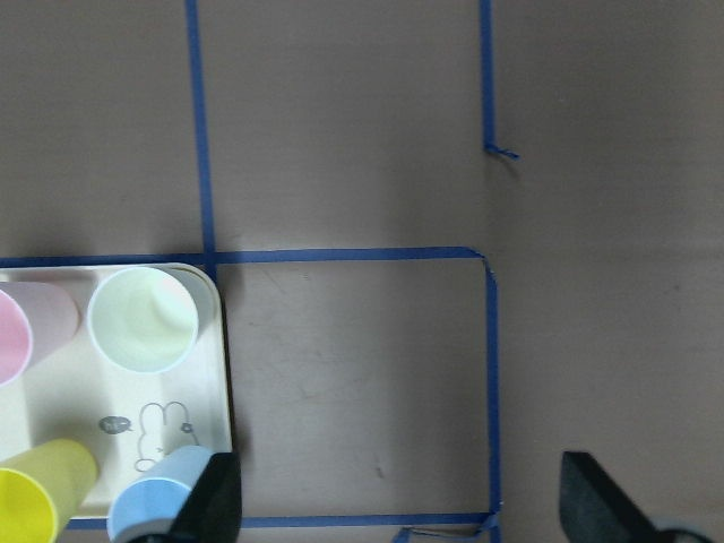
Q: Looking at this frame, how far are the fingertips from the pale blue plastic cup, in centimeters?
A: ~33.3 cm
Q: How much more forward travel do the fingers need to be level with the cream bear-print tray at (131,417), in centimeters?
A: ~29.0 cm
Q: How far sideways must you move the gripper to be aligned with the cream bear-print tray, in centimeters?
A: 21.7 cm left
